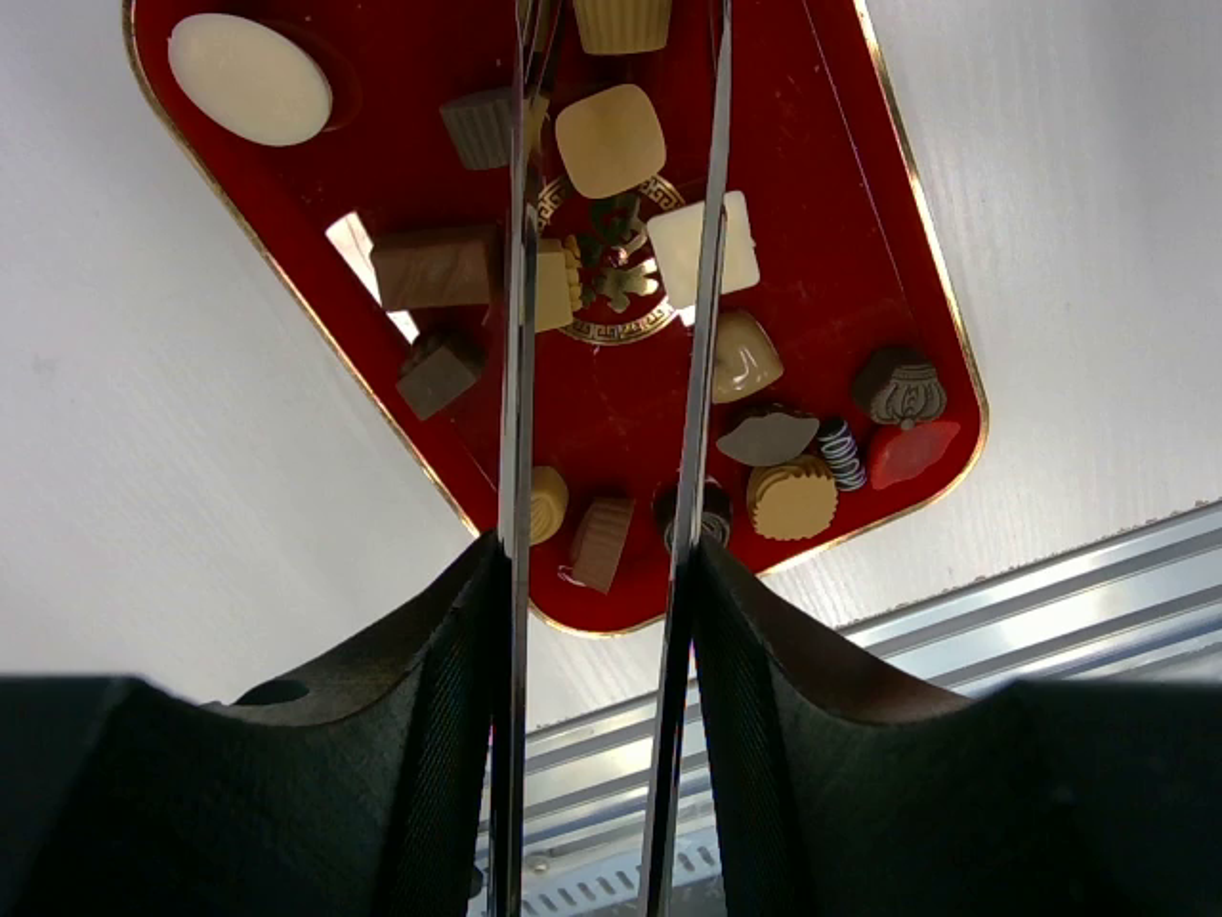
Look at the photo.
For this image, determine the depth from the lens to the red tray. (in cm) The camera sees the red tray at a depth of 23 cm.
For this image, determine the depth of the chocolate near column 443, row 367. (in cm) The camera sees the chocolate near column 443, row 367 at a depth of 22 cm.
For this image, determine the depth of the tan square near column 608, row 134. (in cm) The camera sees the tan square near column 608, row 134 at a depth of 20 cm.
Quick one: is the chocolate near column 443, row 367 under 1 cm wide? no
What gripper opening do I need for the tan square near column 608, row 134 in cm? The tan square near column 608, row 134 has a width of 3 cm.
